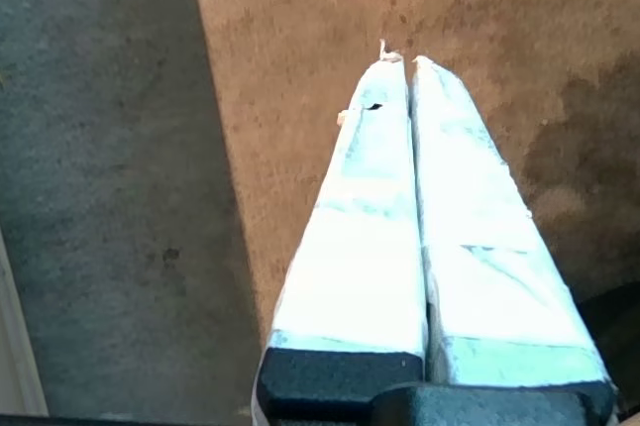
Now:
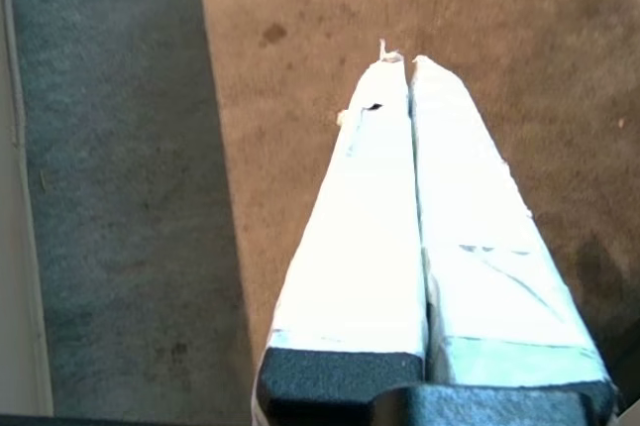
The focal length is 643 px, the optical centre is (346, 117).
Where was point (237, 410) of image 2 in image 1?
[236, 315]
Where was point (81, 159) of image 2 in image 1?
[40, 51]
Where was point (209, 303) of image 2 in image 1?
[199, 208]
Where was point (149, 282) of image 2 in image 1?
[131, 187]
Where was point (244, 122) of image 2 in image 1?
[227, 5]
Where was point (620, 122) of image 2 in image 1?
out of view
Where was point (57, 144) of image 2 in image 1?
[10, 33]
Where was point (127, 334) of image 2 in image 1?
[113, 239]
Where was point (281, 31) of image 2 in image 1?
out of view
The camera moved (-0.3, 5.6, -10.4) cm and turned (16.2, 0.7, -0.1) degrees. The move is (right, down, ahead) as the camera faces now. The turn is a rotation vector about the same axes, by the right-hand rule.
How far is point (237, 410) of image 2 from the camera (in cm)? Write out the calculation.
In image 1: (236, 315)
Lens distortion: small
Without the rotation = (236, 315) rotated by (-16.2, -0.7, 0.1) degrees = (211, 540)
Disparity in y = 540 - 410 = 130 px
Pixels from centre = 540 - 117 = 423 px
Depth = (focal length × move down - pixels from centre × move ahead) / disparity = (643 × 5.6 - 423 × (-10.4)) / 130 = (3600.8 - (-4399.2)) / 130 = 8000 / 130 = 61.5 cm
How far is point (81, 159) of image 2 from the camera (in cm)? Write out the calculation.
In image 1: (40, 51)
Lens distortion: small
Without the rotation = (40, 51) rotated by (-16.2, -0.7, 0.1) degrees = (27, 234)
Disparity in y = 234 - 159 = 75 px
Pixels from centre = 234 - 117 = 117 px
Depth = (focal length × move down - pixels from centre × move ahead) / disparity = (643 × 5.6 - 117 × (-10.4)) / 75 = (3600.8 - (-1216.8)) / 75 = 4817.6 / 75 = 64.2 cm
